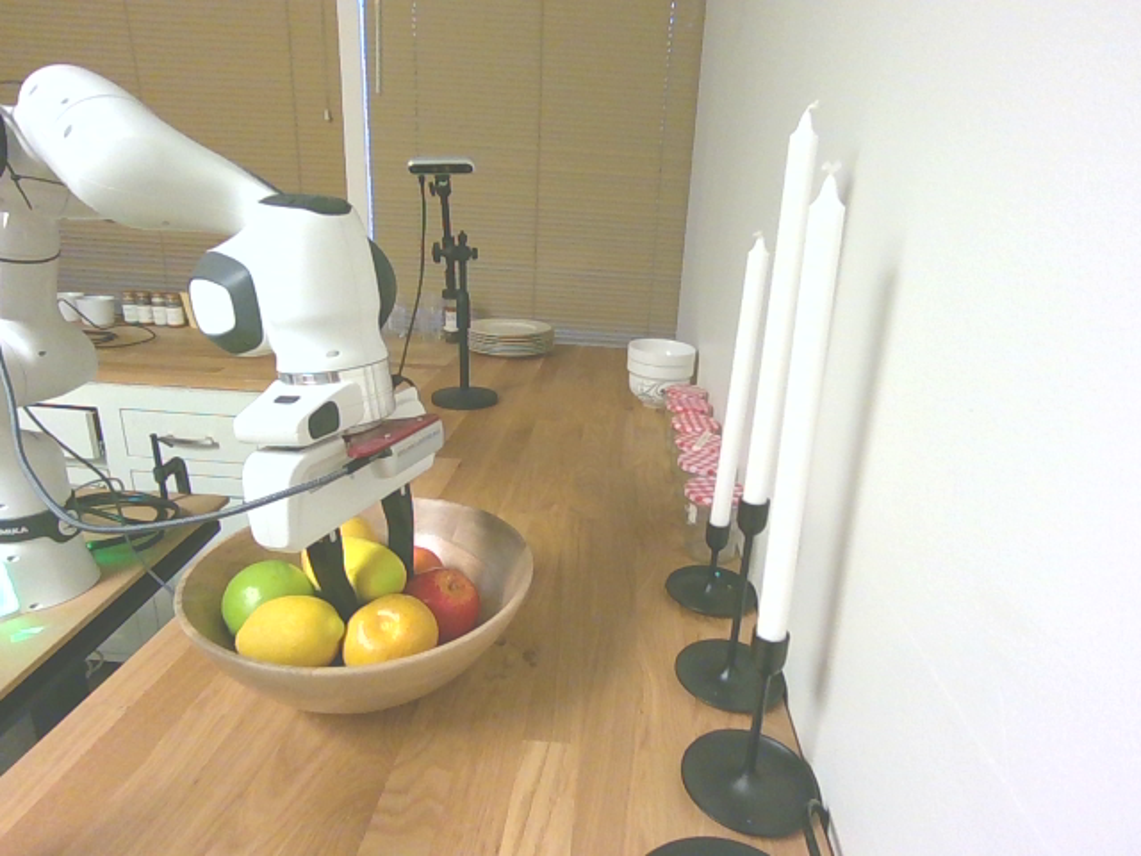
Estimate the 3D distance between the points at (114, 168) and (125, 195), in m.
0.024
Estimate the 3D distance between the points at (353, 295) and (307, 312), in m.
0.036
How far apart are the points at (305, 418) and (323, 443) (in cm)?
3.0
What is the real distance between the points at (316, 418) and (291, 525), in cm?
8.0
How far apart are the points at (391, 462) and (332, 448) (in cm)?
8.2
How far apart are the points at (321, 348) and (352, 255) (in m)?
0.073
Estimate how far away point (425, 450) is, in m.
0.663
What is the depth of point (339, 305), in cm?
52.3
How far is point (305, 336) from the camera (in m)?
0.527
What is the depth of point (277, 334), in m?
0.540
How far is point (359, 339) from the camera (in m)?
0.542
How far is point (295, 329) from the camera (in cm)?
52.6
